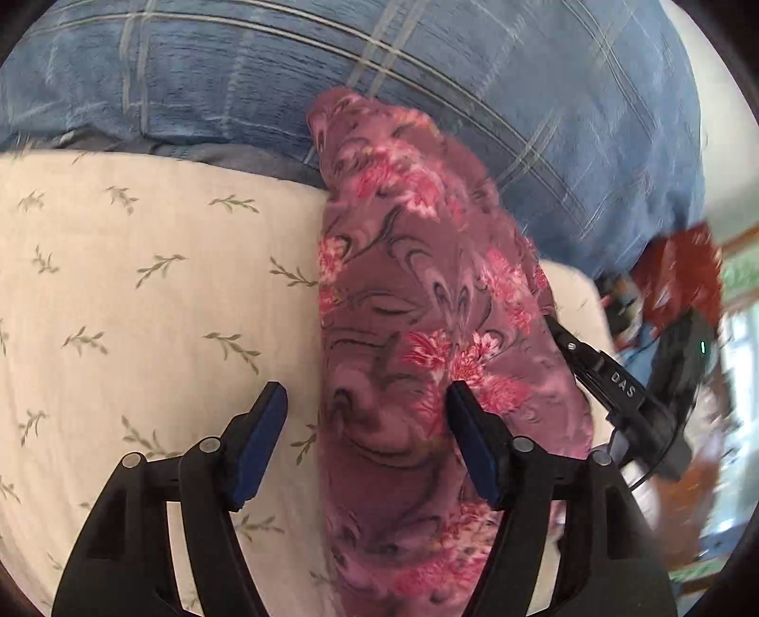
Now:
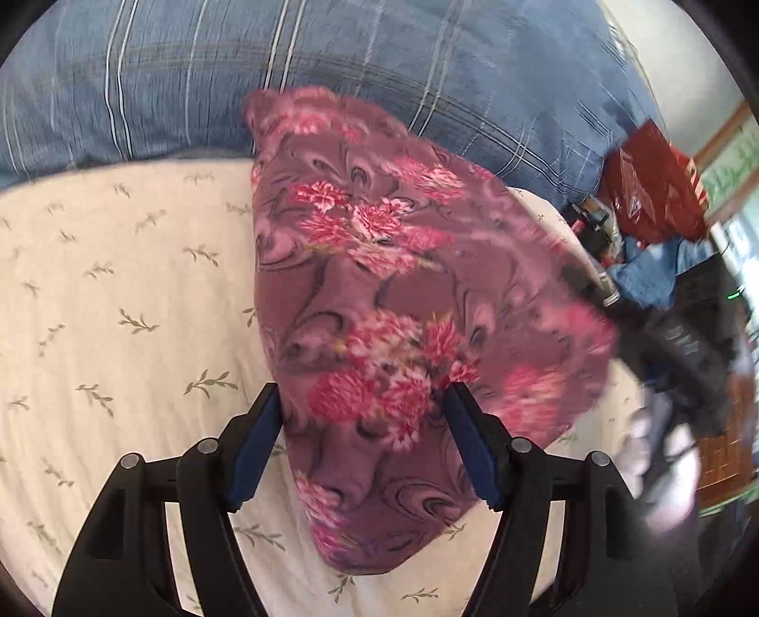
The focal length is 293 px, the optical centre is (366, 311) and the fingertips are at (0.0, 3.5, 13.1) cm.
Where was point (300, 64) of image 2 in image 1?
[402, 69]
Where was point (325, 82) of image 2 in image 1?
[425, 106]
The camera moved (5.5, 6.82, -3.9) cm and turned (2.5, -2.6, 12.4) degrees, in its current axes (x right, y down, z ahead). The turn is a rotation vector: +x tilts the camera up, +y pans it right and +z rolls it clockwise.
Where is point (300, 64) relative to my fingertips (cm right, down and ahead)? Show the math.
In image 1: (402, 69)
Lens distortion: too large to triangulate
Depth by eye ≈ 18.7 cm
Right of the camera ≈ -5.9 cm
Down from the camera ≈ -22.1 cm
From the fingertips = (right, down, depth) - fingertips = (-5.9, -22.1, 18.7) - (0.0, 3.5, 13.1) = (-5.9, -25.6, 5.6) cm
Is that point where the fingertips would close? no
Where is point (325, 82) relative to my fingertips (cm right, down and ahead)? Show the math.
In image 1: (425, 106)
Lens distortion: too large to triangulate
Depth by eye ≈ 20.9 cm
Right of the camera ≈ -3.8 cm
Down from the camera ≈ -21.3 cm
From the fingertips = (right, down, depth) - fingertips = (-3.8, -21.3, 20.9) - (0.0, 3.5, 13.1) = (-3.8, -24.8, 7.8) cm
Is that point where the fingertips would close? no
